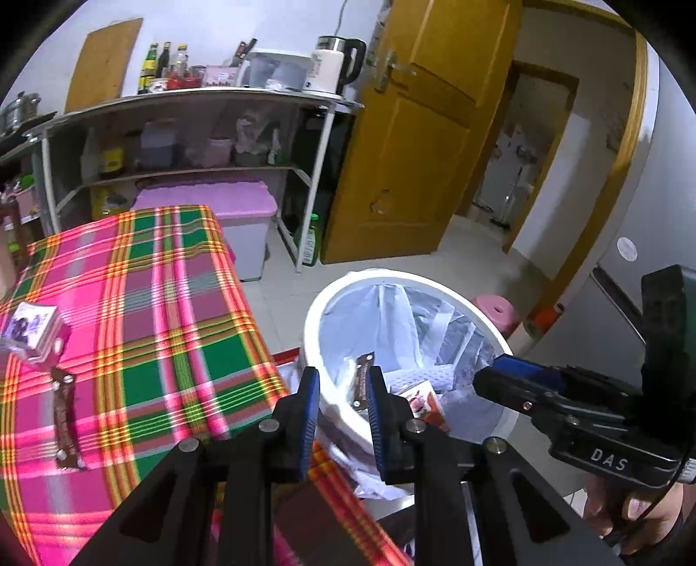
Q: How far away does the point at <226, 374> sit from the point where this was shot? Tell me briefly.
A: The point at <226, 374> lies at roughly 18.9cm from the camera.
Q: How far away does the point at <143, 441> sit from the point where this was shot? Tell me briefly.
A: The point at <143, 441> lies at roughly 12.7cm from the camera.
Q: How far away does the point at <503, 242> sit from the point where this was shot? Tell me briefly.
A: The point at <503, 242> lies at roughly 241.8cm from the camera.
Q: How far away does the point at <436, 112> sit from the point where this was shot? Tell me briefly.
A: The point at <436, 112> lies at roughly 90.7cm from the camera.
